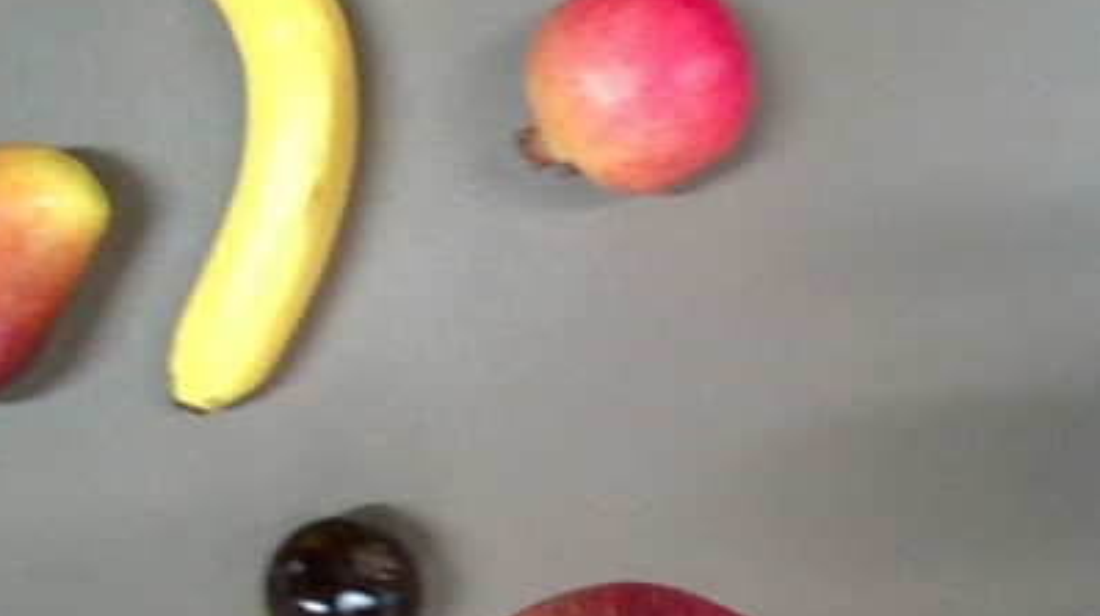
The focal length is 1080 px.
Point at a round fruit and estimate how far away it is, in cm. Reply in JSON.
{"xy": [639, 67], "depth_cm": 34.9}
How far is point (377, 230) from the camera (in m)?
0.429
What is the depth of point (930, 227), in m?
0.426
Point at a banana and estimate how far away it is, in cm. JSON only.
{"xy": [247, 305], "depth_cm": 39.8}
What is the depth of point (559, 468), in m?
0.445
